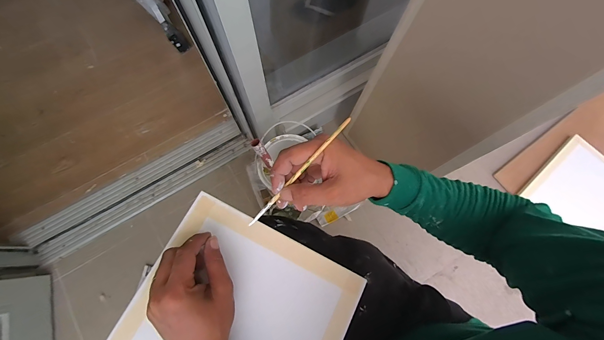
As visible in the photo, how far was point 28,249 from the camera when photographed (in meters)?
0.804

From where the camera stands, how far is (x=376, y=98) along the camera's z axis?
667 millimetres

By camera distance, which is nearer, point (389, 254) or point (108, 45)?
point (389, 254)

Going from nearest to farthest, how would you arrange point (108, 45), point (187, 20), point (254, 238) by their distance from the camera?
point (254, 238) → point (187, 20) → point (108, 45)

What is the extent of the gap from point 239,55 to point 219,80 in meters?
0.151

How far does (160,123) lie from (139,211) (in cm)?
29.7

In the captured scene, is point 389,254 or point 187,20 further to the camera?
point 389,254

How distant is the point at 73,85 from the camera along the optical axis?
3.095ft

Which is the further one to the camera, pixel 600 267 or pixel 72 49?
pixel 72 49

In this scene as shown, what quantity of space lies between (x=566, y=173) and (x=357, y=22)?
88.5cm

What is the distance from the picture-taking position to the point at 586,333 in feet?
0.639

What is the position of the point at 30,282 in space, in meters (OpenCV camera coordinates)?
(-0.775, 0.319, 0.762)

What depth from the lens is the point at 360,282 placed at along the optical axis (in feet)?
1.226

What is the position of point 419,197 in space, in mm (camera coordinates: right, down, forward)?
(143, 34, 326)

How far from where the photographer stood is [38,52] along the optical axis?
3.244 ft

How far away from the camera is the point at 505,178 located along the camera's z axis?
88.3cm

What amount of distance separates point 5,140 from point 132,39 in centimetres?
52.6

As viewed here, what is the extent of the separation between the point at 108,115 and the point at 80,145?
133mm

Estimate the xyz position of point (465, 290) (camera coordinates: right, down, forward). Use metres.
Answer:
(0.491, 0.361, 0.802)

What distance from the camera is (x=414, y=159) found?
65.3 centimetres

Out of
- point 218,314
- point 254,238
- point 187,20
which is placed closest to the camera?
point 218,314

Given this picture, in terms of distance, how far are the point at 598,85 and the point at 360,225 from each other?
63.2 cm

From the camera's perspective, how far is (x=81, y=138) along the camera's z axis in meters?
0.899
